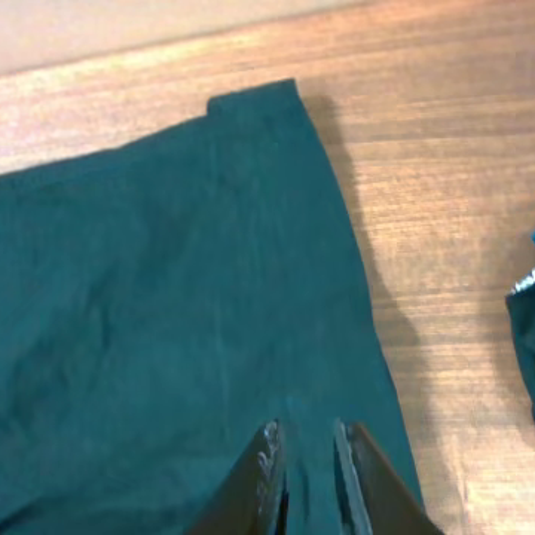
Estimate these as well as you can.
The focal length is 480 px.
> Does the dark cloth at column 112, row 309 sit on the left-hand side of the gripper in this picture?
yes
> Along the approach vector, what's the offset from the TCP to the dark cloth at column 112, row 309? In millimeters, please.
172 mm
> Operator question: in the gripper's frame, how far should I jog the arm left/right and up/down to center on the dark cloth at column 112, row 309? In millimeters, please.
left: 123 mm, then down: 68 mm
